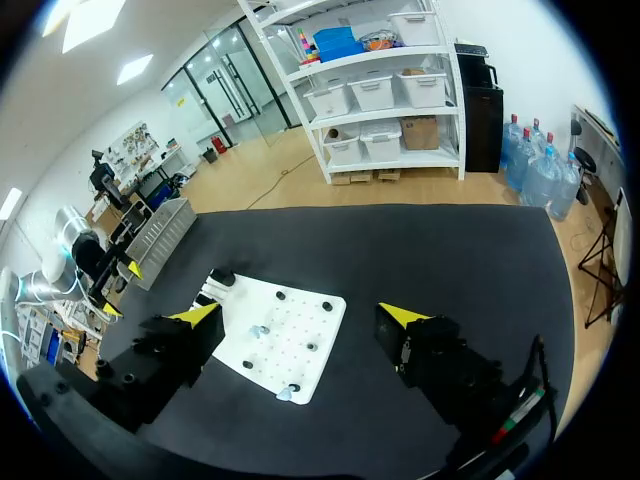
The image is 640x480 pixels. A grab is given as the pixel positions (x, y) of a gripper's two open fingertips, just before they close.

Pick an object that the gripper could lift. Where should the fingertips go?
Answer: [[219, 289], [232, 268]]

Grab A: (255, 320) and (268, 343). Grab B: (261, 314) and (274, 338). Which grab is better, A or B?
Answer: A

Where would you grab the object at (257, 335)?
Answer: [[257, 322], [264, 341]]

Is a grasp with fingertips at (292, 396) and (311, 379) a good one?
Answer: No

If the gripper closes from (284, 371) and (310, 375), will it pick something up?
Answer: No

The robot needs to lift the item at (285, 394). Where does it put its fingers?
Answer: [[279, 388], [305, 395]]

